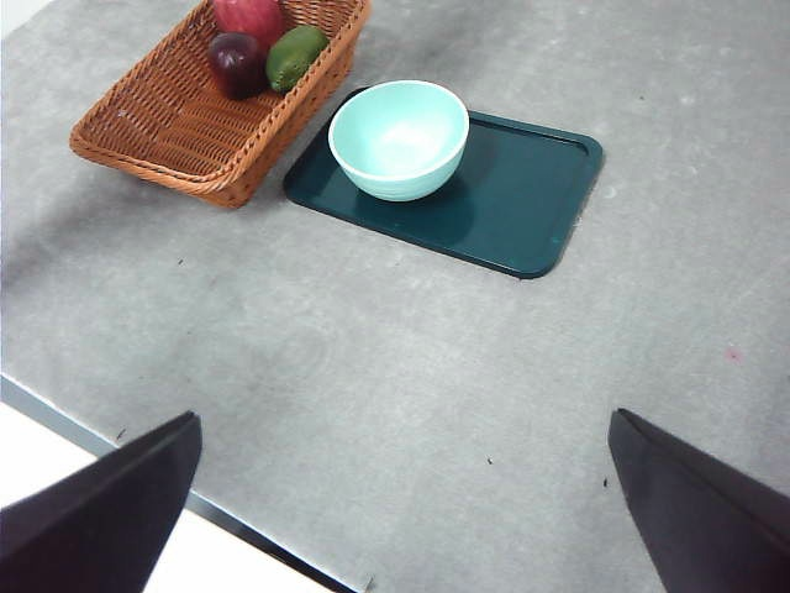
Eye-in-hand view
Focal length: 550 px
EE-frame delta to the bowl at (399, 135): 0.2 in left, then 0.9 in up, then 17.0 in forward
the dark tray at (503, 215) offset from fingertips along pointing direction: 14.4 in
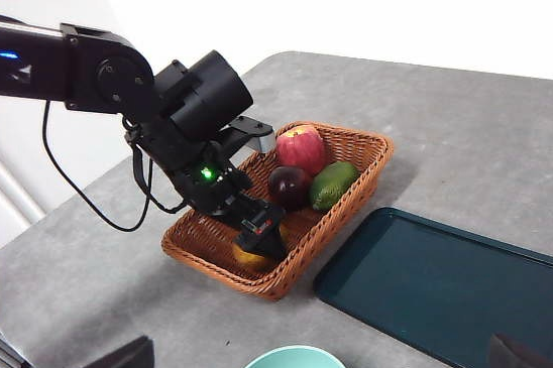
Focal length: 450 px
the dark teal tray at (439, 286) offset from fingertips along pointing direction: 13.4 in
